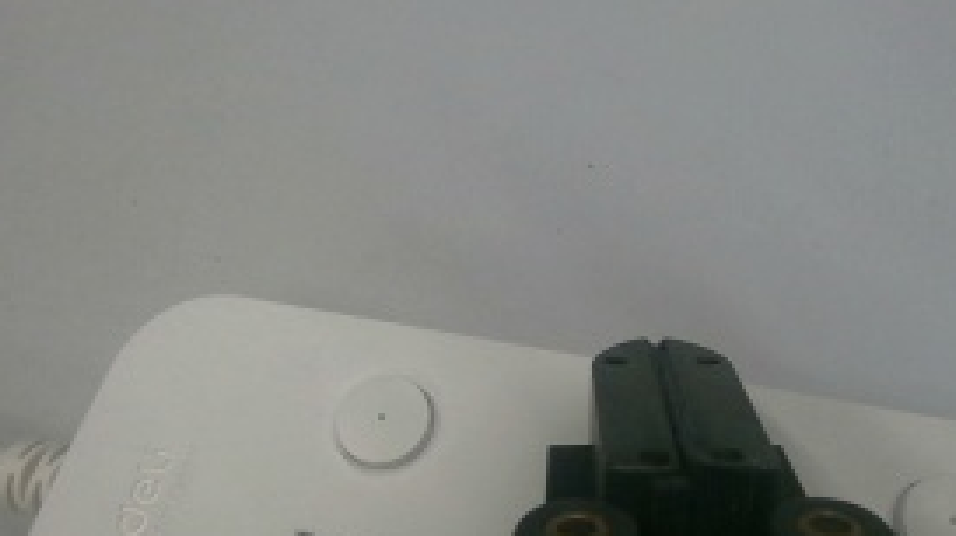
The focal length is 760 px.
[request] When passing the switch button seen at (386, 415) over to the power strip, does the object travel rightward in the photo?
[reply] no
[request] If a scanner swept across the photo starting from its right edge, which would it reach first, the power strip or the switch button seen at (386, 415)?
[reply] the switch button
